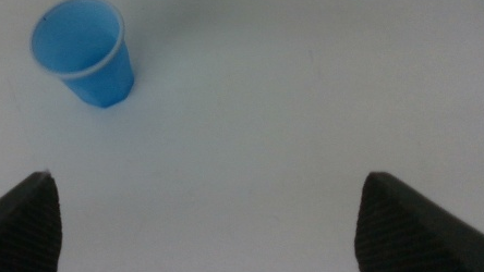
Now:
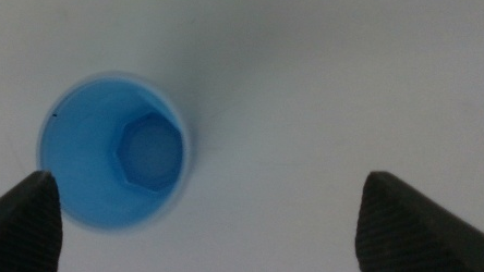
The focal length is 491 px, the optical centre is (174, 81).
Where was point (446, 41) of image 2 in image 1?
[296, 20]
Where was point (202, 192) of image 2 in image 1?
[135, 106]
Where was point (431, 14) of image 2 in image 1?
[287, 6]
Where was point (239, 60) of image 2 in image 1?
[168, 31]
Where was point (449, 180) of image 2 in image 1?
[295, 94]
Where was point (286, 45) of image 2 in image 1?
[198, 22]
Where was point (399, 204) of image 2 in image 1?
on the gripper
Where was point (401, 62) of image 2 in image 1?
[268, 31]
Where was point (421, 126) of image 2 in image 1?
[279, 65]
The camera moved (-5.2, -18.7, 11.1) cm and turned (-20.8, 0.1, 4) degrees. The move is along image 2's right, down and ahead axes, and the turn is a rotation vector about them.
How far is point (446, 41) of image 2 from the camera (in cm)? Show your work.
In image 1: (296, 20)
Lens distortion: small
With the camera's turn undone = (296, 20) rotated by (20.8, -0.1, -4) degrees = (299, -189)
Shift in y = -189 − 41 = -230 px
Pixels from centre = -189 − 81 = -270 px
Depth = (focal length × move down − pixels from centre × move ahead) / shift = (491 × (-18.7) − (-270) × 11.1) / (-230) = (-9181.7 − (-2997)) / (-230) = -6184.7 / (-230) = 26.9 cm
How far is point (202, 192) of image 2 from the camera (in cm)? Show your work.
In image 1: (135, 106)
Lens distortion: small
With the camera's turn undone = (135, 106) rotated by (20.8, -0.1, -4) degrees = (128, -74)
Shift in y = -74 − 192 = -266 px
Pixels from centre = -74 − 81 = -155 px
Depth = (focal length × move down − pixels from centre × move ahead) / shift = (491 × (-18.7) − (-155) × 11.1) / (-266) = (-9181.7 − (-1720.5)) / (-266) = -7461.2 / (-266) = 28.0 cm
